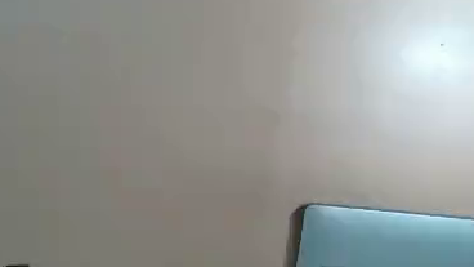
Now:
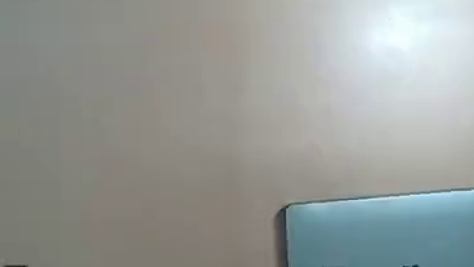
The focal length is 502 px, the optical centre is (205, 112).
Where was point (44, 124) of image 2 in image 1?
[85, 84]
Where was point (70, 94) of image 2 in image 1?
[115, 59]
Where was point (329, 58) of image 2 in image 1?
[374, 69]
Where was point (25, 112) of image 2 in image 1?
[67, 69]
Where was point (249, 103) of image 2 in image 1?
[289, 99]
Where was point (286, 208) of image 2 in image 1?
[306, 207]
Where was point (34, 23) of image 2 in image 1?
out of view
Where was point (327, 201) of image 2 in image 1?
[347, 208]
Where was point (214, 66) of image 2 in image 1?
[262, 57]
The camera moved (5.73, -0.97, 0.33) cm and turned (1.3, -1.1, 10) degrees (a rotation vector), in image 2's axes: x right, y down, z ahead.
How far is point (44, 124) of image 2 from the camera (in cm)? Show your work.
Match in image 1: (85, 84)
Lens distortion: small
Corrected for the turn = (85, 84) rotated by (-1.3, 1.1, -10) degrees = (93, 116)
Shift in x = 93 - 44 = 49 px
Pixels from centre = 93 - 205 = -112 px
Depth = (focal length × move right - pixels from centre × move ahead) / shift = (502 × 5.73 - (-112) × 0.33) / 49 = (2876.46 - (-36.96)) / 49 = 2913.42 / 49 = 59.5 cm
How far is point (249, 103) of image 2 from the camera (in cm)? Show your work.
Match in image 1: (289, 99)
Lens distortion: small
Corrected for the turn = (289, 99) rotated by (-1.3, 1.1, -10) degrees = (296, 95)
Shift in x = 296 - 249 = 47 px
Pixels from centre = 296 - 205 = 91 px
Depth = (focal length × move right - pixels from centre × move ahead) / shift = (502 × 5.73 - 91 × 0.33) / 47 = (2876.46 - 30.03) / 47 = 2846.43 / 47 = 60.6 cm
